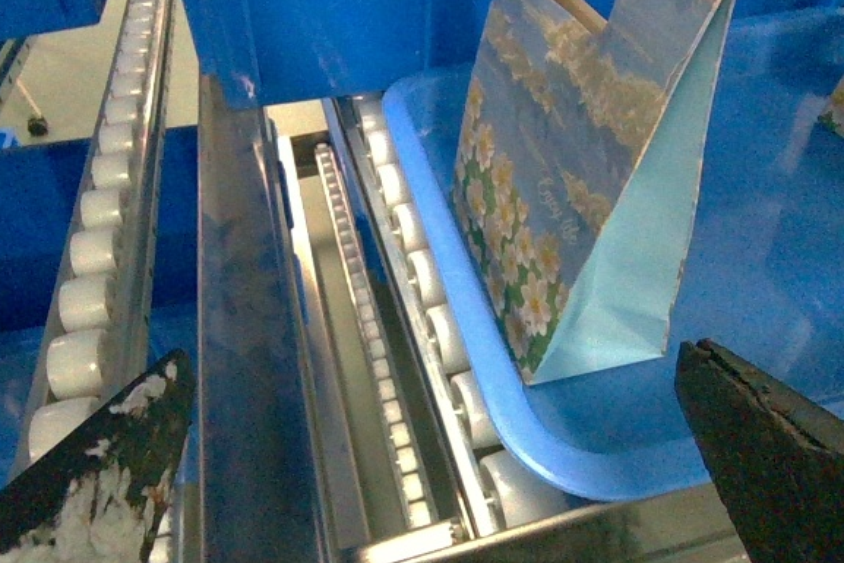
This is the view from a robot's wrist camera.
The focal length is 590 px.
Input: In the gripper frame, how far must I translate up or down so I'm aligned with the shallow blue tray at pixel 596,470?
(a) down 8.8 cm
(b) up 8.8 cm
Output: a
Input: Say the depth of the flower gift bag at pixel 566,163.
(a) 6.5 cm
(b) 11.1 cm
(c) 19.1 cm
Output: c
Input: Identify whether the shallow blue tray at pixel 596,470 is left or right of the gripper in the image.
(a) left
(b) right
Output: b
